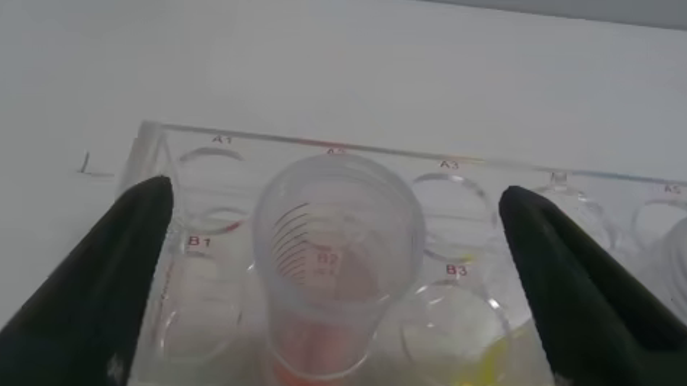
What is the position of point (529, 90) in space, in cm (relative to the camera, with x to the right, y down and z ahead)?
(10.6, -5.8, 28.4)

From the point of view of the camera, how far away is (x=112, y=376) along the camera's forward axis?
0.080 meters

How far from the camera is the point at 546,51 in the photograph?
11.96 inches

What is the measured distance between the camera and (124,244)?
9.0cm

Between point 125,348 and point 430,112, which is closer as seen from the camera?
point 125,348

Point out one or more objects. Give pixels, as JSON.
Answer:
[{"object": "clear tube rack", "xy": [199, 170]}]

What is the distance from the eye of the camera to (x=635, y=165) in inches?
10.39

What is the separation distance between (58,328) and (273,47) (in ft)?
0.764

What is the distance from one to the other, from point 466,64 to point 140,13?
0.198 meters

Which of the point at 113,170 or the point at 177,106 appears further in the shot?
the point at 177,106

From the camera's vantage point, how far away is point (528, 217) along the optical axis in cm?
11.2

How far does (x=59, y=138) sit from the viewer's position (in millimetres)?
225

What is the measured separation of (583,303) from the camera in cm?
9.0

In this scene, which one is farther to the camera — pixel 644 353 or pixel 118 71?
pixel 118 71

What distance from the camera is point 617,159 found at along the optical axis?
0.264m

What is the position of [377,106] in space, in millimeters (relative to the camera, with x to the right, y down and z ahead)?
(18, -47, 263)

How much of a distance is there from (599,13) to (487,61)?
9.1 centimetres
